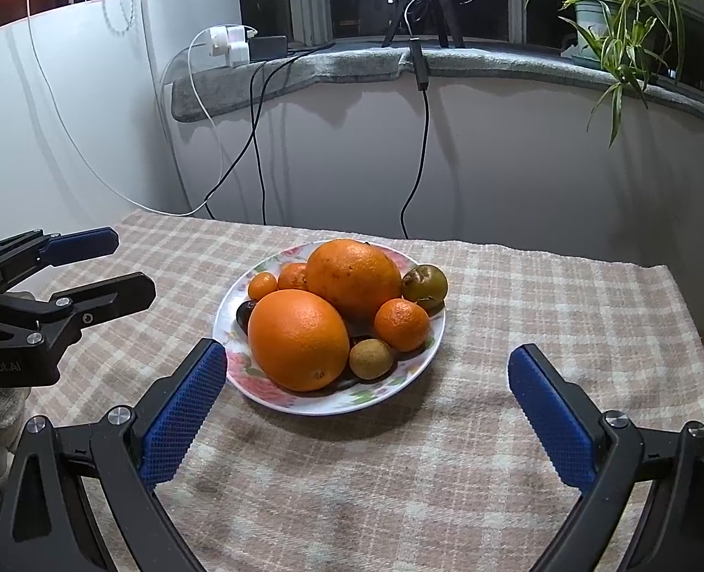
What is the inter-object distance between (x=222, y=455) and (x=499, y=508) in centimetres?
17.7

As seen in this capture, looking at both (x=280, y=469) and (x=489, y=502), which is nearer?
(x=489, y=502)

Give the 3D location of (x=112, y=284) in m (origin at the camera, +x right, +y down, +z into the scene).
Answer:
(-0.108, 0.003, 0.127)

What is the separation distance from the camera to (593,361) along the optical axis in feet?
0.72

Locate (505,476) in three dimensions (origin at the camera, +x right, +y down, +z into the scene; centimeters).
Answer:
(9.1, 12.0, 17.1)

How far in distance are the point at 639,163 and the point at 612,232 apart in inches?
4.78

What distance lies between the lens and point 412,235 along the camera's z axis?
1.767 ft

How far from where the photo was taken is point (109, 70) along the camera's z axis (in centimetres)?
37.6

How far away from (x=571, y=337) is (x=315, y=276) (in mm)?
217

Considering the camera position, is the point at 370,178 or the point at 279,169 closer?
the point at 370,178

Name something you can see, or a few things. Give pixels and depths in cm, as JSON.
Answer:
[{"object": "floral plate", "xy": [421, 358], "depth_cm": 21.7}]

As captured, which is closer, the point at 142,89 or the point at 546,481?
the point at 546,481

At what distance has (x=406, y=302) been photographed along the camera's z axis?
0.23 m

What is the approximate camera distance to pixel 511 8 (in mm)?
734

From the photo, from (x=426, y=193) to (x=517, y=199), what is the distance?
136 mm

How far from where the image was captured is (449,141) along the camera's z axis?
0.42 m

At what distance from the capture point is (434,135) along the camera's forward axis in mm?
420

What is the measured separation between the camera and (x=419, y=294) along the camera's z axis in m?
0.24
